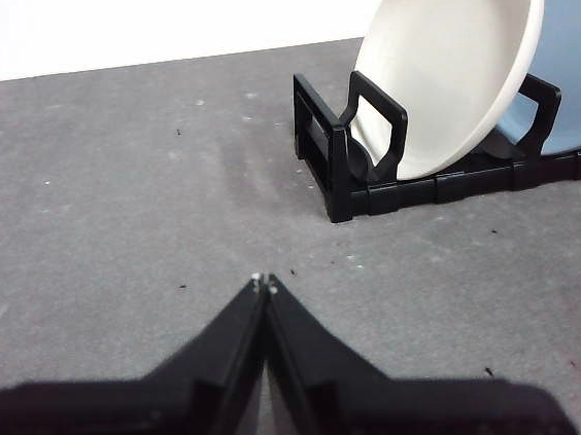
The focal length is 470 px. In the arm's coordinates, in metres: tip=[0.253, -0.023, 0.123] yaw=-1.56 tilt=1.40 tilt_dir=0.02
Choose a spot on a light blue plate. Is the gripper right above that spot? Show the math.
Light blue plate: pixel (559, 61)
Going straight down, the gripper lands: below the picture
Gap right in the picture ≈ 0.251 m
Gap up in the picture ≈ 0.301 m
Picture right, in the arm's axes = (cos(yaw), sin(yaw)) = (cos(-1.56), sin(-1.56)) = (0.011, -1.000)
Picture up, in the arm's axes = (-sin(yaw), cos(yaw)) = (1.000, 0.011)
Move = gap right · picture right + gap up · picture up = 0.251 · (0.011, -1.000) + 0.301 · (1.000, 0.011) = (0.304, -0.248) m
New position = tip + move = (0.253, -0.023) + (0.304, -0.248) = (0.557, -0.271) m
Length of the move = √(0.304² + (-0.248)²) = 0.392 m
Lined up (within 0.02 m)? 0.392 ≥ 0.02, so no
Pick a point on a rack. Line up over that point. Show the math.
Rack: pixel (355, 185)
Going straight down, the gripper lands: below the picture
Gap right in the picture ≈ 0.064 m
Gap up in the picture ≈ 0.213 m
Picture right, in the arm's axes = (cos(yaw), sin(yaw)) = (cos(-1.56), sin(-1.56)) = (0.011, -1.000)
Picture up, in the arm's axes = (-sin(yaw), cos(yaw)) = (1.000, 0.011)
Move = gap right · picture right + gap up · picture up = 0.064 · (0.011, -1.000) + 0.213 · (1.000, 0.011) = (0.214, -0.062) m
New position = tip + move = (0.253, -0.023) + (0.214, -0.062) = (0.467, -0.085) m
Length of the move = √(0.214² + (-0.062)²) = 0.223 m
Lined up before moving (within 0.02 m)? 0.223 ≥ 0.02, so no
